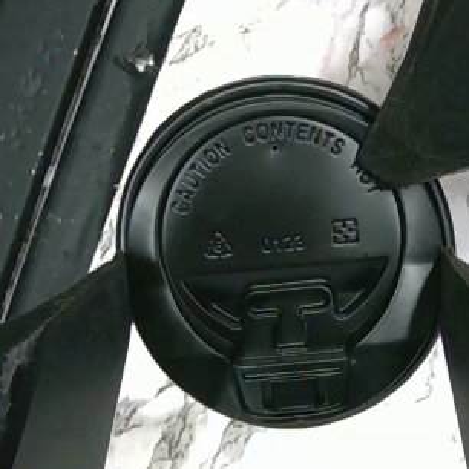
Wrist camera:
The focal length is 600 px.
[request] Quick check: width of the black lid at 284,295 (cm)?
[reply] about 7.4 cm
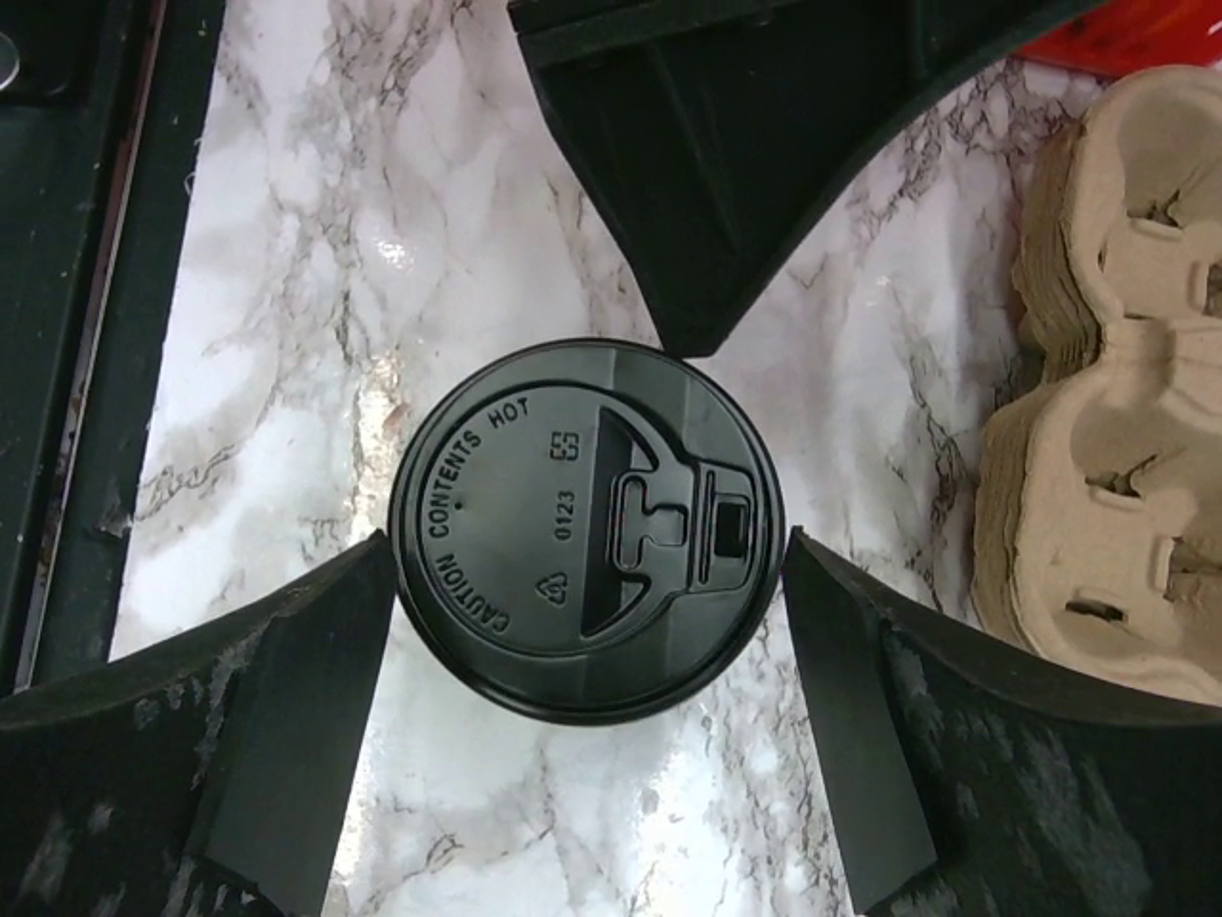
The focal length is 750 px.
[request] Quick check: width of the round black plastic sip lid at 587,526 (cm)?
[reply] about 8.2 cm
